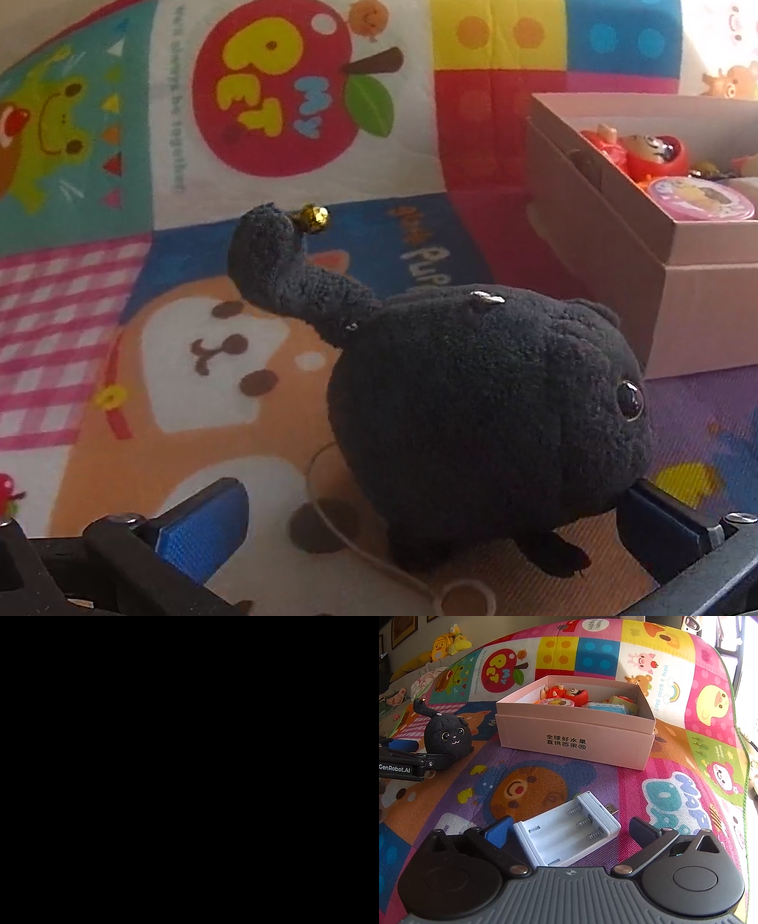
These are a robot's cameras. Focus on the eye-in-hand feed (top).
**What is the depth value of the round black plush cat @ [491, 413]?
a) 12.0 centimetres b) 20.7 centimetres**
a)

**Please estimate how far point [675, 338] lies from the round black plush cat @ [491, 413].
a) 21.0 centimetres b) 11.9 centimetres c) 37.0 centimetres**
b)

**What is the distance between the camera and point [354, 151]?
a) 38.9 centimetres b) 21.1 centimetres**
a)

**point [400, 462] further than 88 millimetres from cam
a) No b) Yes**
b)

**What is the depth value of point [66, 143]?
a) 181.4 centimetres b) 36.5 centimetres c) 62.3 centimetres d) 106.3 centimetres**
b)

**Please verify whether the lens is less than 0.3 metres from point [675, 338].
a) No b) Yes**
b)

